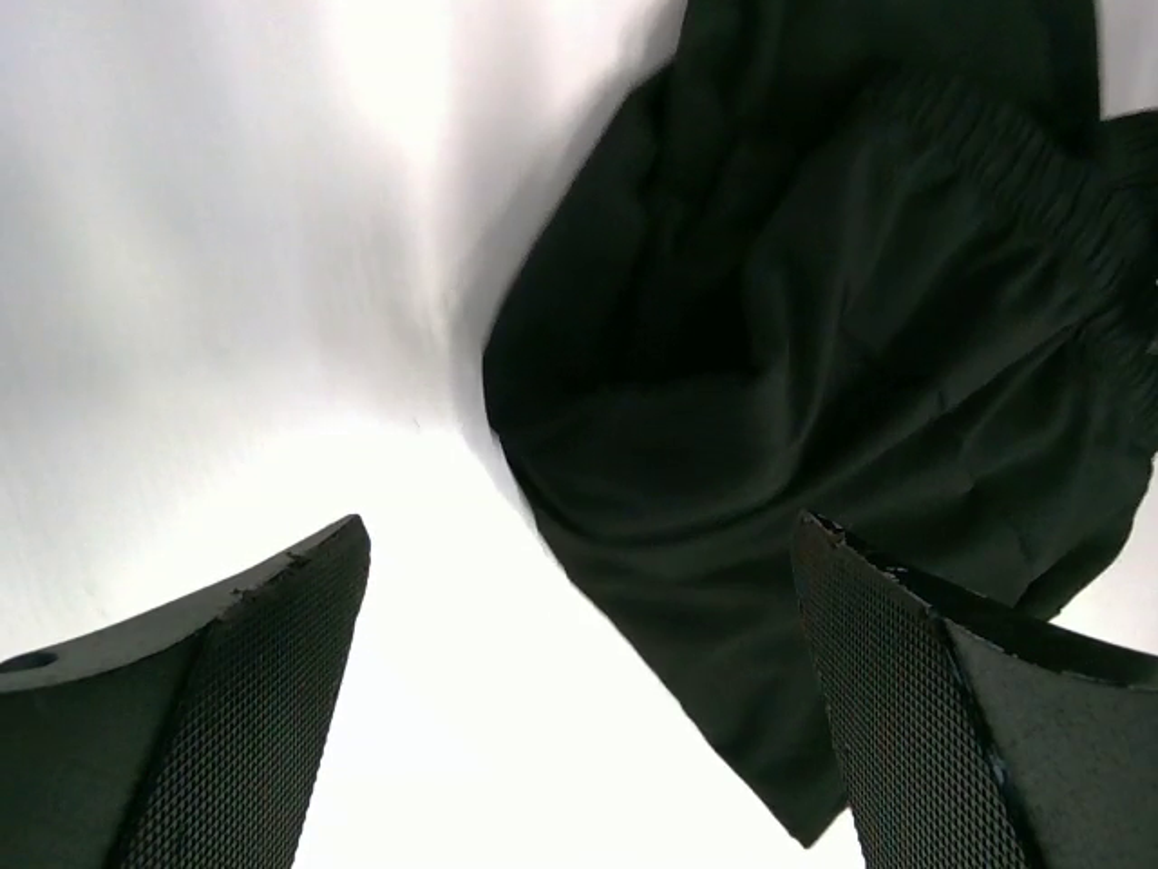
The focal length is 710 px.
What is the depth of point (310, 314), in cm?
18.9
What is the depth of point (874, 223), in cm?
23.7
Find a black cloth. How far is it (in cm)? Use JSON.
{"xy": [842, 276], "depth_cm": 22.9}
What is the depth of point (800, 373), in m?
0.23
